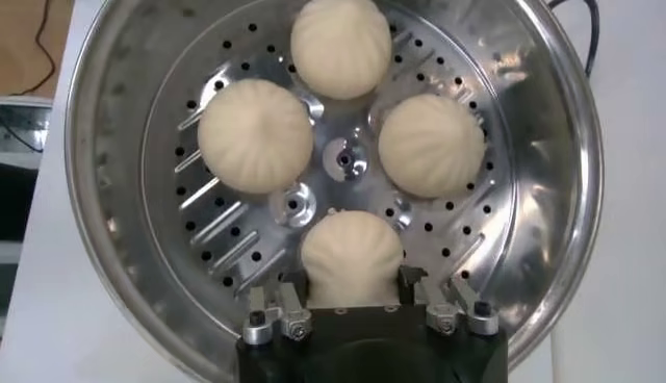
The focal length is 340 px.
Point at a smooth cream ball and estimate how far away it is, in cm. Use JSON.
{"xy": [340, 33], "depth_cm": 20.6}
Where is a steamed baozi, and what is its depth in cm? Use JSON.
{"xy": [431, 135], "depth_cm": 21.7}
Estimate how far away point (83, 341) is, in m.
0.337
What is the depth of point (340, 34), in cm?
20.6
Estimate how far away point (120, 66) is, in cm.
18.7
